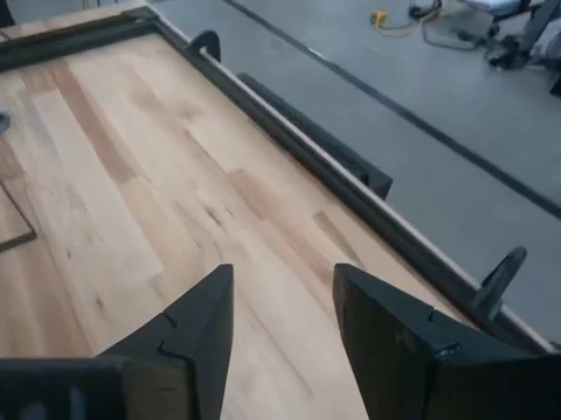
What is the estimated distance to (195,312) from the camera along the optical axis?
0.073 meters

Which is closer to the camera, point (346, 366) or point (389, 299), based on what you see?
point (389, 299)

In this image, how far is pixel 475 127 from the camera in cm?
217.6

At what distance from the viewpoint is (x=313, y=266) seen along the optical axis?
418 millimetres

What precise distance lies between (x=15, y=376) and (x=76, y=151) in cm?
54.9

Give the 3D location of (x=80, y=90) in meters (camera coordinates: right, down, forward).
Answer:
(-0.334, -0.200, 0.603)

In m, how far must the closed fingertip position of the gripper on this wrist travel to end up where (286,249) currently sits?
0.322

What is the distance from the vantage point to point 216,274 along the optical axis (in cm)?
9.6

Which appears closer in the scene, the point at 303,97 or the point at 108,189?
the point at 108,189

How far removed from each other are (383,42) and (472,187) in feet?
4.680

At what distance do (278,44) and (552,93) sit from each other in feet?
5.693

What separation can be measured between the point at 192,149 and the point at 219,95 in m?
0.142

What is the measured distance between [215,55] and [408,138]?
5.182 ft

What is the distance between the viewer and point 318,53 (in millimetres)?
2608

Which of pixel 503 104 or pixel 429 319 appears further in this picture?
pixel 503 104

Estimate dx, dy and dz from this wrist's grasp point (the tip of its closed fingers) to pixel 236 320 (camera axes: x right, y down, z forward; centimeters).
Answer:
(-4.5, 8.9, 25.9)

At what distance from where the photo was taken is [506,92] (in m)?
2.429

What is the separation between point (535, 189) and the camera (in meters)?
1.875

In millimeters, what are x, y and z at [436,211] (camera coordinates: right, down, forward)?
(683, 8, 1735)

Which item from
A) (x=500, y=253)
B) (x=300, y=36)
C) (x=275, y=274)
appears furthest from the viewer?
(x=300, y=36)

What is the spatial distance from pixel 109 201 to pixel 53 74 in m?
0.342

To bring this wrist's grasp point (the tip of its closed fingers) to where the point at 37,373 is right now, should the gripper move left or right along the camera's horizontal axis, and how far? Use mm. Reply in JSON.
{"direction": "left", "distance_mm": 23}

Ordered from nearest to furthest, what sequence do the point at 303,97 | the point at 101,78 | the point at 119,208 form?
the point at 119,208
the point at 101,78
the point at 303,97

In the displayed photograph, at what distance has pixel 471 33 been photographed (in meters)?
2.906

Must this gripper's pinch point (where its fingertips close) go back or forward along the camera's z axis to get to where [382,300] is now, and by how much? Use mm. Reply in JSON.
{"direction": "back", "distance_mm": 29}

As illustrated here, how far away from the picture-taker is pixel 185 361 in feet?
0.184

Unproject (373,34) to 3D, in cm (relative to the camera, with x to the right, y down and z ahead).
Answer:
(67.1, -128.6, 283.3)
